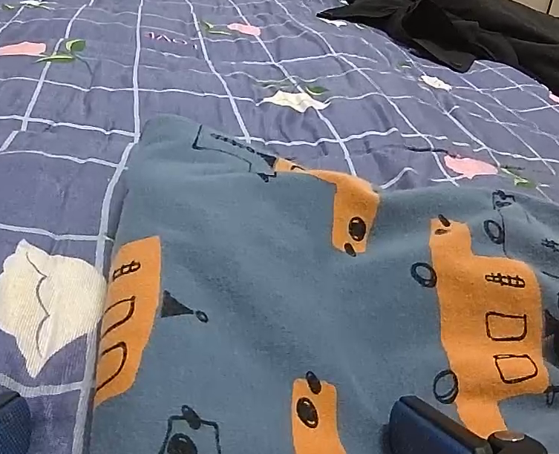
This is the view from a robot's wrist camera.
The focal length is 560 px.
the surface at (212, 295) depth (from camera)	155 millimetres
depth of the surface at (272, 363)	148 millimetres
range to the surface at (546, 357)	176 millimetres
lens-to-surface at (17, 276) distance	177 millimetres
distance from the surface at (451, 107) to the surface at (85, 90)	320 millimetres
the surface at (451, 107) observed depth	492 millimetres
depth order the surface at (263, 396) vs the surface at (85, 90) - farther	the surface at (85, 90)
